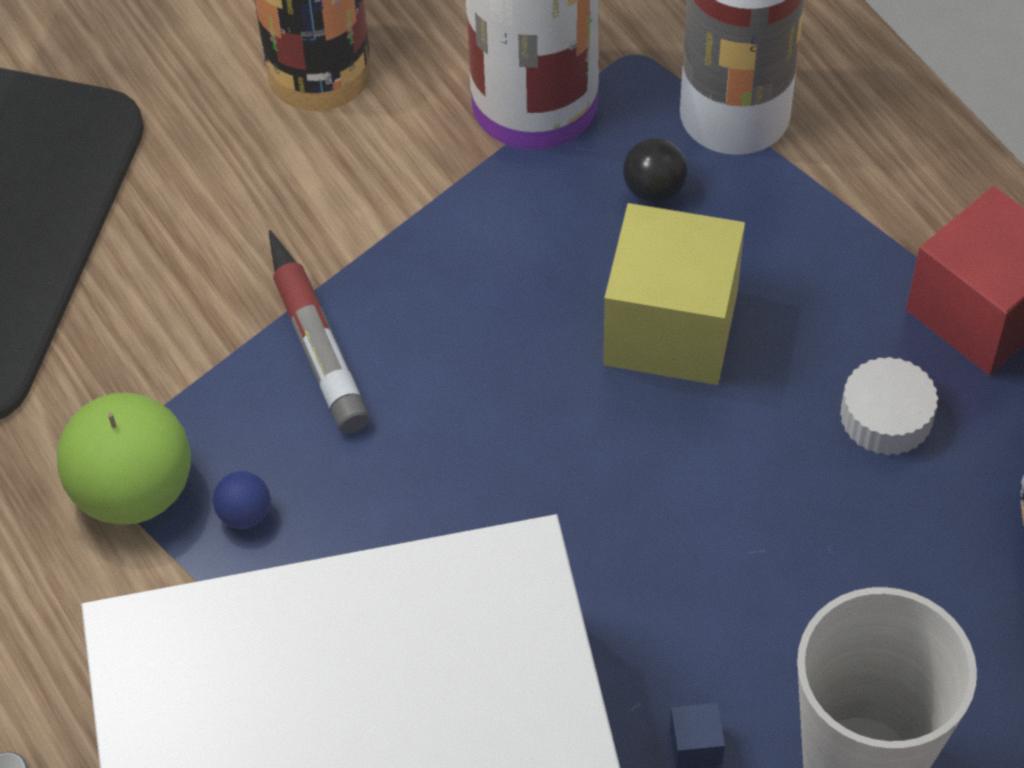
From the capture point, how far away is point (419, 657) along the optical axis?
990 mm

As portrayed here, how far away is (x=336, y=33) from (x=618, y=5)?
0.579 feet

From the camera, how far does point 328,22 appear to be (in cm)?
121.5

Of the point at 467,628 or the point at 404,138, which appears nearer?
the point at 467,628

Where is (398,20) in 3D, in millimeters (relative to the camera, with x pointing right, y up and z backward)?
(-64, 205, -1306)

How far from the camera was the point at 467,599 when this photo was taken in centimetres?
100.4

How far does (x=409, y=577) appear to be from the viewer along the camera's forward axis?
1.01 meters

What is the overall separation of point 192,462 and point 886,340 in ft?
1.17

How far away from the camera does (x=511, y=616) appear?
1.00 meters

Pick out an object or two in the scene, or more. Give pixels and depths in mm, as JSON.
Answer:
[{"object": "cube", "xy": [975, 281], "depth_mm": 1130}, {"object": "marker", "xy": [318, 340], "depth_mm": 1167}]

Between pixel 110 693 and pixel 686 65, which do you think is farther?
pixel 686 65

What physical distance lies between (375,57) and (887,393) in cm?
35.4

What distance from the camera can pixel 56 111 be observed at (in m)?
1.26

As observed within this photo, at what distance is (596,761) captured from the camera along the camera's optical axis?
37.87 inches

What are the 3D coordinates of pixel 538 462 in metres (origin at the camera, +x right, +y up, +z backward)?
(0.013, -0.039, -1.144)

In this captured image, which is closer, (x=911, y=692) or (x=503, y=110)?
(x=911, y=692)

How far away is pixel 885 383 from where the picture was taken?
1144 millimetres

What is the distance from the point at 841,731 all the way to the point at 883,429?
0.725 ft
